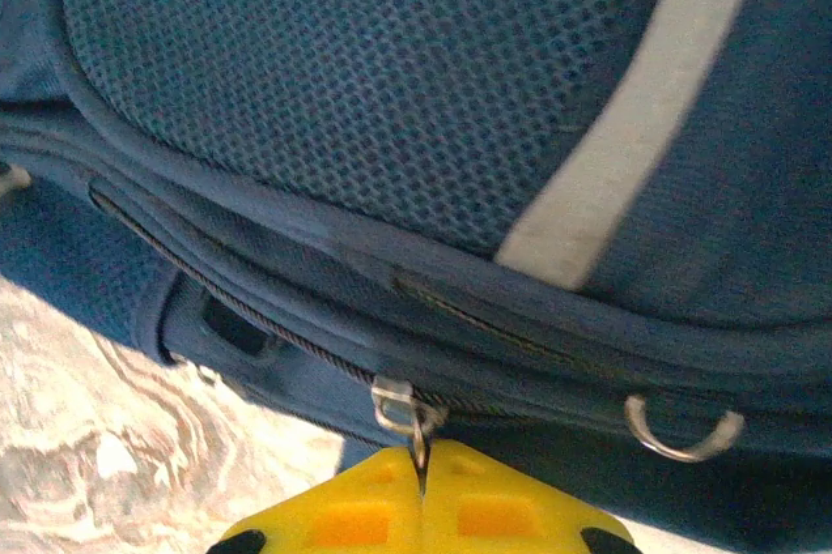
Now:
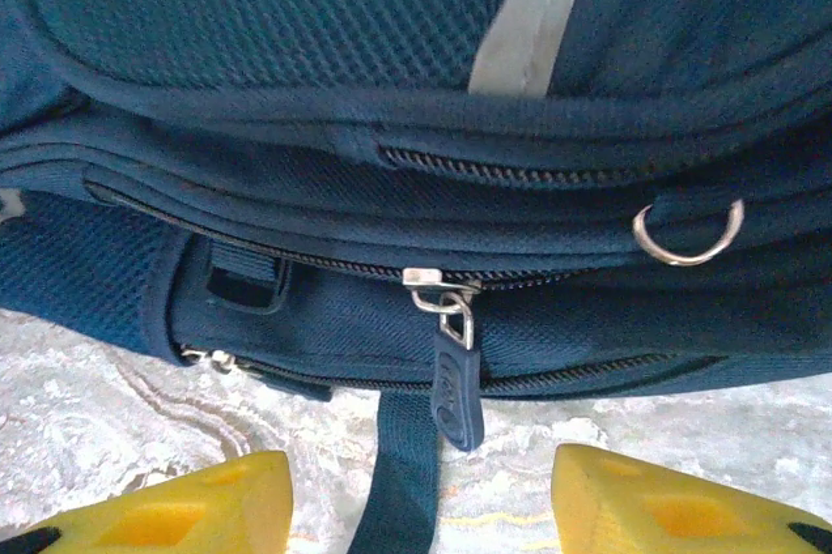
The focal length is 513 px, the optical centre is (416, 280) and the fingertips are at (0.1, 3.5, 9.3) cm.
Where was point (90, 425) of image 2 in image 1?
[53, 374]
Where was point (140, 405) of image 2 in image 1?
[105, 368]
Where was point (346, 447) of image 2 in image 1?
[294, 457]
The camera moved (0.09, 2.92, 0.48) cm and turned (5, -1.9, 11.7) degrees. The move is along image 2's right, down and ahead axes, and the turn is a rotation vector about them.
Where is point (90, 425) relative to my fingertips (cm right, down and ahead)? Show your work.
Same point in image 1: (53, 374)
Lens distortion: small
With the camera's turn undone = (53, 374) rotated by (-5, 1.9, -11.7) degrees = (100, 489)
Shift in y = 489 − 425 = 64 px
Pixels from centre = 489 − 280 = 209 px
Depth = (focal length × move down − pixels from centre × move ahead) ÷ shift = (513 × 2.92 − 209 × 0.48) ÷ 64 = (1497.96 − 100.32) ÷ 64 = 1397.64 ÷ 64 = 21.8 cm
Right of the camera ≈ -14.0 cm
Down from the camera ≈ 6.3 cm
From the fingertips = (right, down, depth) − fingertips = (-14.0, 6.3, 21.8) − (0.1, 3.5, 9.3) = (-14.1, 2.8, 12.5) cm
Between the fingers? no
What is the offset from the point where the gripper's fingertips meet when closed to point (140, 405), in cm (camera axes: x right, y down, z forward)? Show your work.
Same point in image 1: (105, 368)
Lens distortion: small
With the camera's turn undone = (105, 368) rotated by (-5, 1.9, -11.7) degrees = (149, 473)
Shift in y = 473 − 405 = 68 px
Pixels from centre = 473 − 280 = 193 px
Depth = (focal length × move down − pixels from centre × move ahead) ÷ shift = (513 × 2.92 − 193 × 0.48) ÷ 68 = (1497.96 − 92.64) ÷ 68 = 1405.32 ÷ 68 = 20.7 cm
Right of the camera ≈ -11.3 cm
Down from the camera ≈ 5.1 cm
From the fingertips = (right, down, depth) − fingertips = (-11.3, 5.1, 20.7) − (0.1, 3.5, 9.3) = (-11.4, 1.6, 11.4) cm
Between the fingers? no
